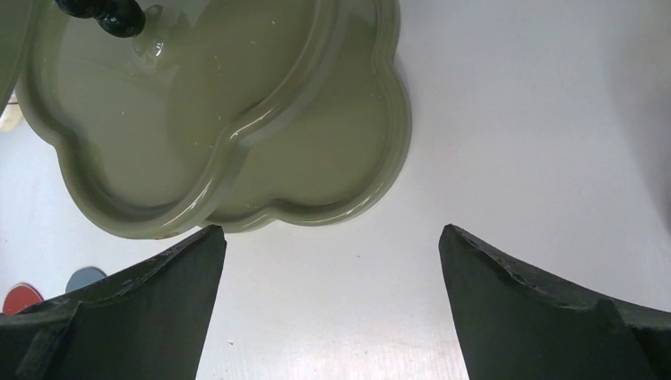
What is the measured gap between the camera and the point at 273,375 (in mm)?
346

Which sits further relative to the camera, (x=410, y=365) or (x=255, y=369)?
(x=255, y=369)

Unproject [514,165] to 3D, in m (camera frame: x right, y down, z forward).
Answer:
(0.129, -0.018, 0.277)

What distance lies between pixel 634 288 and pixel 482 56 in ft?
0.619

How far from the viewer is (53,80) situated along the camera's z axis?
25.8cm

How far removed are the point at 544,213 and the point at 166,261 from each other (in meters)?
0.253

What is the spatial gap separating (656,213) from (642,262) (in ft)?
0.106

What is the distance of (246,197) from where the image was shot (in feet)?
1.163

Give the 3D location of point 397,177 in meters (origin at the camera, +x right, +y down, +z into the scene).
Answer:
(0.049, -0.010, 0.309)

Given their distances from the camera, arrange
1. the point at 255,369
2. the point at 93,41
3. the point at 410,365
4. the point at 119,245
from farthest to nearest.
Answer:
the point at 119,245, the point at 255,369, the point at 410,365, the point at 93,41

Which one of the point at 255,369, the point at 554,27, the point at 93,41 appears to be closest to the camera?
the point at 93,41

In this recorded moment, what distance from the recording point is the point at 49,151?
0.470 m

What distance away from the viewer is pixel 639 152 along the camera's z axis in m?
0.249

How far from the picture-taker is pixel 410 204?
30.4cm

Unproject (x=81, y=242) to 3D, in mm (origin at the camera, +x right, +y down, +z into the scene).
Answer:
(-294, 61, 445)

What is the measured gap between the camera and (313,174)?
331 millimetres

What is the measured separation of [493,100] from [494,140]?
29mm

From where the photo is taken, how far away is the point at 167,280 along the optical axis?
0.321ft

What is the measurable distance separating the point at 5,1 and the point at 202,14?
12.5 centimetres

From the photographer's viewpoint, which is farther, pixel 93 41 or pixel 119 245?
pixel 119 245

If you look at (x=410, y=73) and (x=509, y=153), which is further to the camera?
(x=410, y=73)

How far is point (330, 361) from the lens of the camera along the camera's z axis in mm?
327

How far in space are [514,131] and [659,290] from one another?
0.447ft
